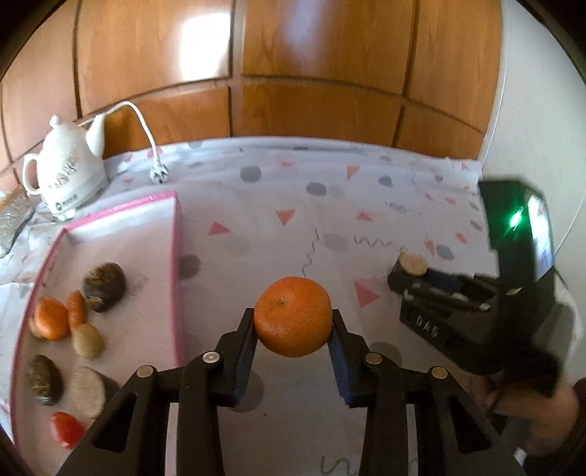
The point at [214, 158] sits 38.1 cm from the camera.
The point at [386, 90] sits 37.6 cm from the camera.
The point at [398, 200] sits 32.8 cm from the camera.
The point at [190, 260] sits 19.8 cm from the camera.
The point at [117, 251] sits 19.7 cm from the camera.
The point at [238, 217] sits 25.7 cm from the camera.
